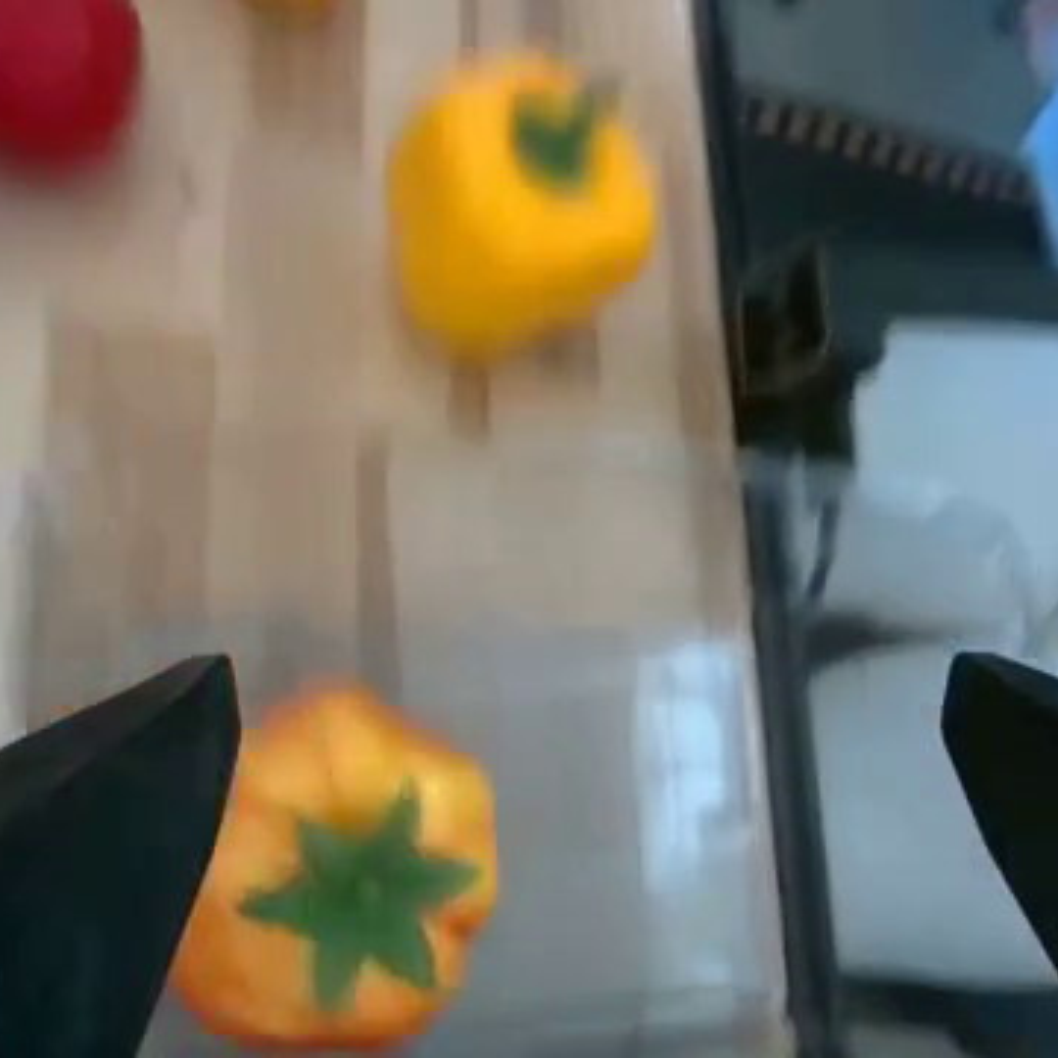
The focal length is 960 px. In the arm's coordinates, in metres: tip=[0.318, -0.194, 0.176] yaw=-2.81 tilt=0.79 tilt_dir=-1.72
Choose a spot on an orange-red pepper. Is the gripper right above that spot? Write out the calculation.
Orange-red pepper: at (336, 894)
Going straight down, the gripper lands at: (334, 785)
Offset right in the image ≈ 0.002 m
Offset up in the image ≈ -0.022 m
Image right, in the arm's axes = (cos(yaw), sin(yaw)) = (cos(-2.81), sin(-2.81)) = (-0.946, -0.326)
Image up, in the arm's axes = (-sin(yaw), cos(yaw)) = (0.326, -0.946)
Move = offset right * image right + offset up * image up = 0.002 * (-0.946, -0.326) + (-0.022) * (0.326, -0.946) = (-0.009, 0.020) m
New position = tip + move = (0.318, -0.194) + (-0.009, 0.020) = (0.309, -0.174) m
Length of the move = sqrt((-0.009)^2 + 0.020^2) = 0.022 m
Lined up (within 0.02 m)? 0.022 >= 0.02, so no
